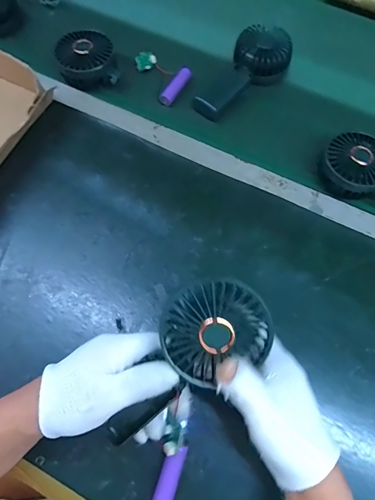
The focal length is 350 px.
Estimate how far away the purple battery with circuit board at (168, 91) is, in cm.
53.2
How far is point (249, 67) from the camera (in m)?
0.500
